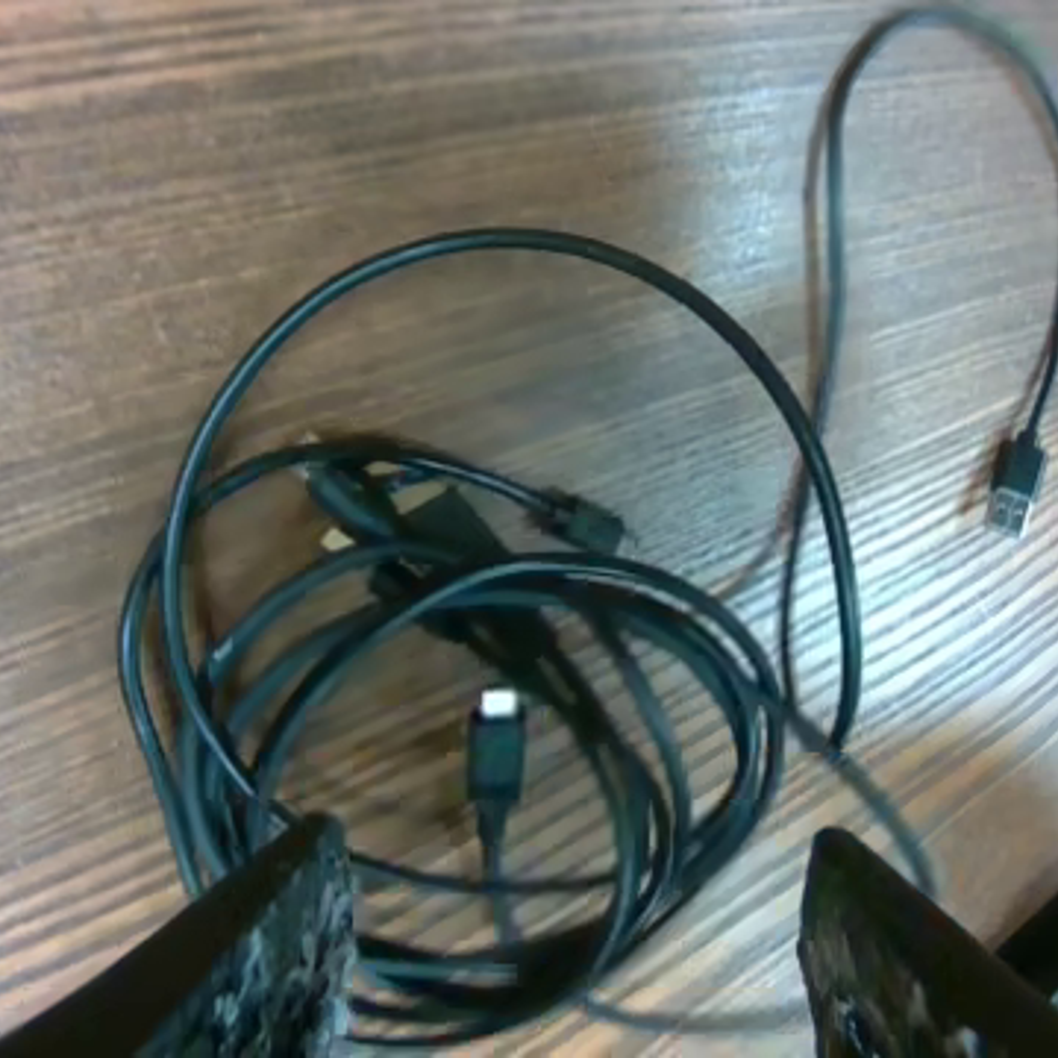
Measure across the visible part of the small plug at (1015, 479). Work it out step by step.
Actual size ≈ 3.4 cm
Edge pixels: (1002, 533), (1027, 434)
Size in pixels = √((1027 − 1002)² + (533 − 434)²) = 102 px
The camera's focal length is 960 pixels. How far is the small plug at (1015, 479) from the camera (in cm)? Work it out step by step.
Depth = focal length × actual size ÷ size in pixels = 960 × 3.4 ÷ 102 = 32.0 cm
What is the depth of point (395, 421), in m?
0.19
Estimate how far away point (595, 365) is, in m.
0.21
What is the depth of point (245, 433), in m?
0.17
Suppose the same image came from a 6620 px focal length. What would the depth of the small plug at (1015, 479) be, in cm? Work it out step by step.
Depth = focal length × actual size ÷ size in pixels = 6620 × 3.4 ÷ 102 = 220.7 cm
